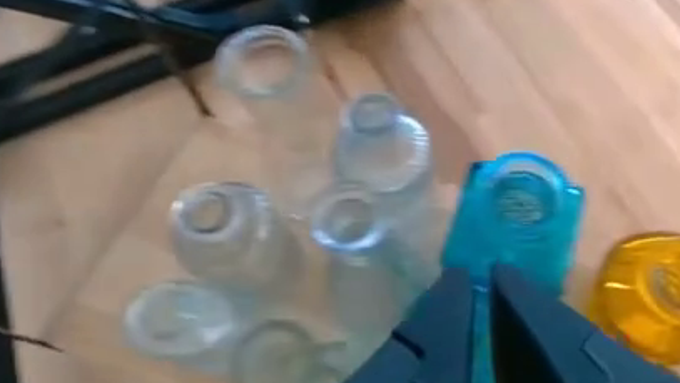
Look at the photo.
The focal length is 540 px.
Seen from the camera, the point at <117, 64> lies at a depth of 54.9 centimetres.
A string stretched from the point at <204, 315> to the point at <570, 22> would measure 41.5 centimetres.
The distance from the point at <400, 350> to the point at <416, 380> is 0.8 centimetres.
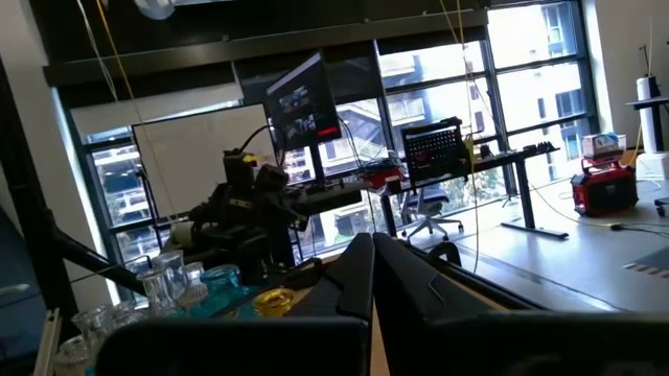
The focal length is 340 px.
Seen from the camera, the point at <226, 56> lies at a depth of 298.0 centimetres.
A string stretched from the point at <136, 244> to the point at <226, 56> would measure 189.9 centimetres.
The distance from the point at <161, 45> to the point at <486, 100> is 321.9 centimetres.
